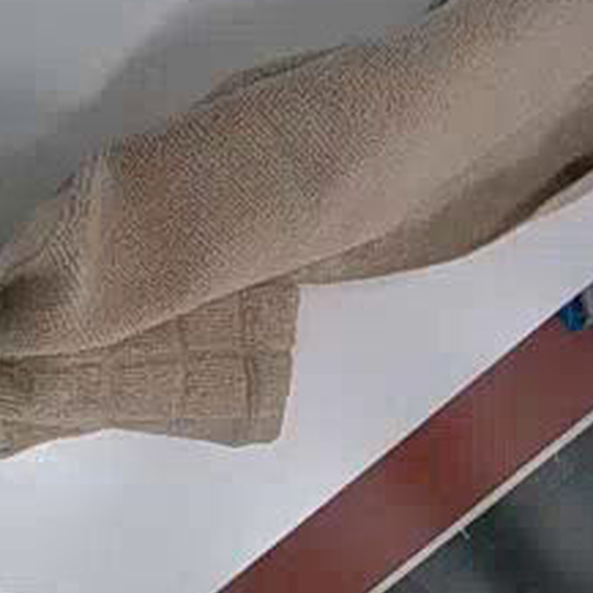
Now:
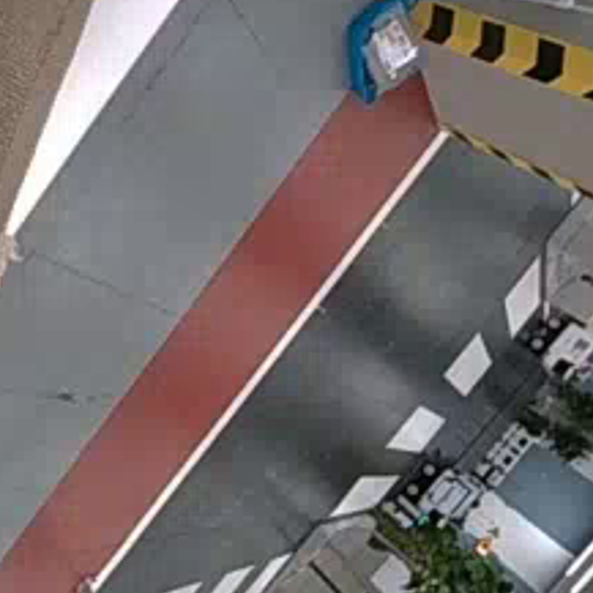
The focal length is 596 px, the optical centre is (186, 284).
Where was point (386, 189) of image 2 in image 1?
[566, 422]
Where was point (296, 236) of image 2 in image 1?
[458, 450]
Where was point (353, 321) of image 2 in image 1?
[492, 560]
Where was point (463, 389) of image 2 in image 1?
out of view
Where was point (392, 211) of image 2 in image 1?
[567, 446]
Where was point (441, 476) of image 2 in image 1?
out of view
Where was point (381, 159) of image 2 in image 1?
[568, 389]
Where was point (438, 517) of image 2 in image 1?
out of view
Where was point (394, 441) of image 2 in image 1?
out of view
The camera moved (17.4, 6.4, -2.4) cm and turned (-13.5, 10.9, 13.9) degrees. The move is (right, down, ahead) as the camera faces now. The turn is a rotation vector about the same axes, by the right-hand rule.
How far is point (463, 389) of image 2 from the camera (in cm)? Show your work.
Same point in image 1: out of view, so can't triangulate
Estimated depth ~ 713.7 cm
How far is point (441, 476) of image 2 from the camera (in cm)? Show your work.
Same point in image 1: out of view, so can't triangulate
Estimated depth ~ 843.6 cm
